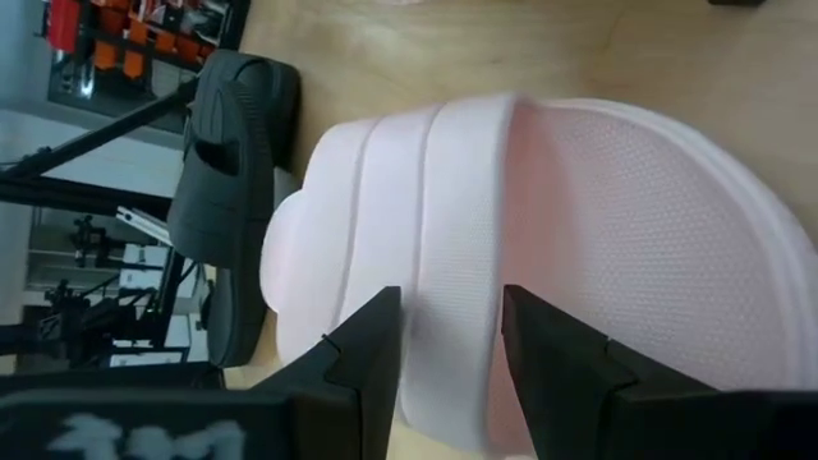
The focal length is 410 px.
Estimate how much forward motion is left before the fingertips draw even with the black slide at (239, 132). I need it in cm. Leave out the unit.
20
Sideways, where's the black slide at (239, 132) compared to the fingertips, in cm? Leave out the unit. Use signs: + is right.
-13
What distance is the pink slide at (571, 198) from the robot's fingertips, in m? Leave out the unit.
0.04
